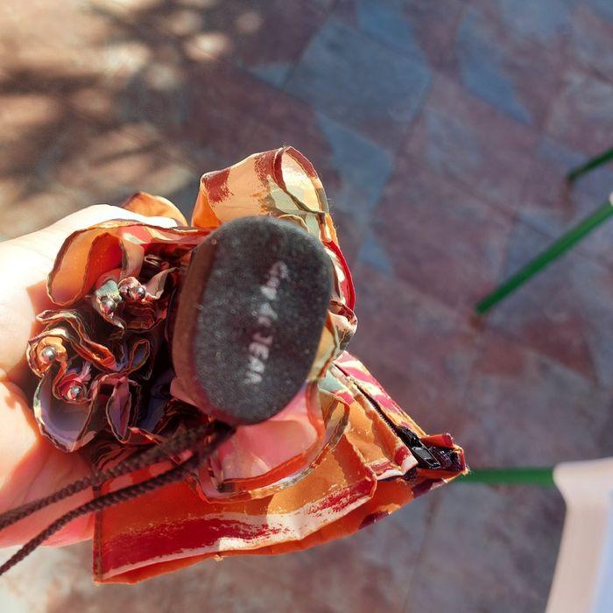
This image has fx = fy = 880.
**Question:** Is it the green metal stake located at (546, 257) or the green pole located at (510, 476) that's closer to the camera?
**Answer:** the green pole

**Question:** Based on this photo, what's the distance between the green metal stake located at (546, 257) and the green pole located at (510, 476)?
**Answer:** approx. 38.7 cm

